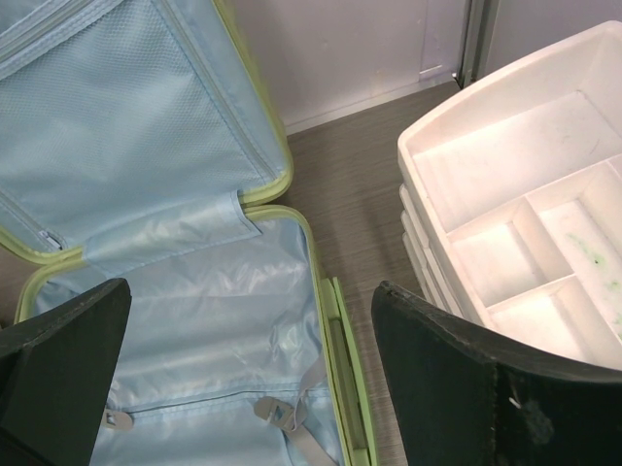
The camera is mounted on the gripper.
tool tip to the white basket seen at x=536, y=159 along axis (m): 0.181
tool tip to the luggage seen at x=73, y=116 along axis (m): 0.321
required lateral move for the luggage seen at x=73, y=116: left
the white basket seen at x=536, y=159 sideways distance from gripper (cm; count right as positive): +23.0
